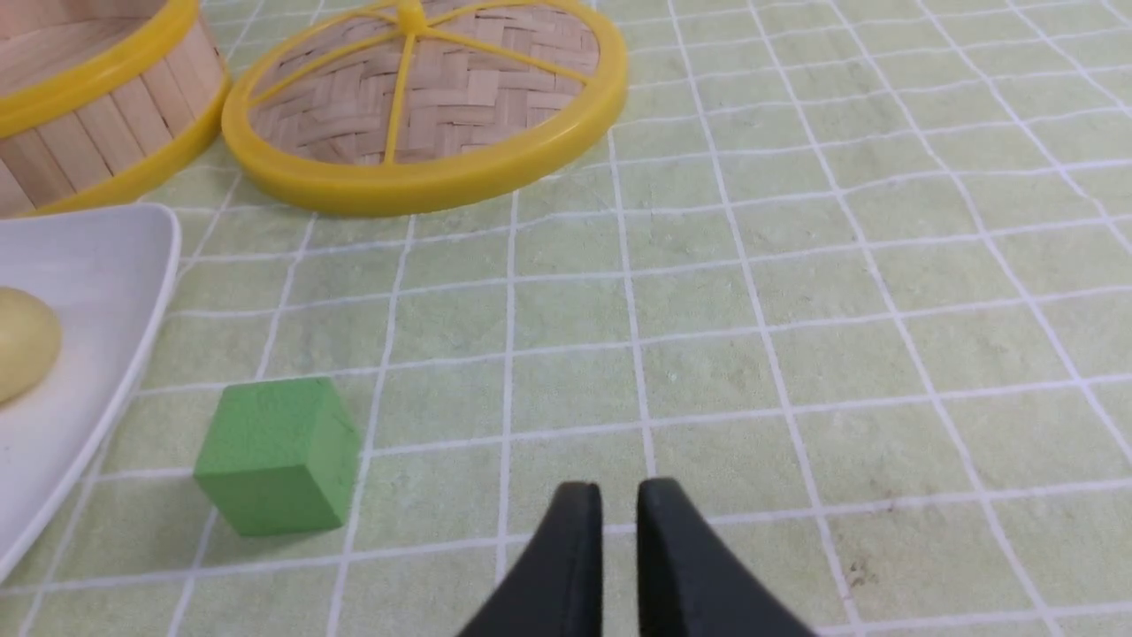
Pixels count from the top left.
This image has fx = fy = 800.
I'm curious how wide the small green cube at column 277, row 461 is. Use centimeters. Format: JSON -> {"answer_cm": 5.2}
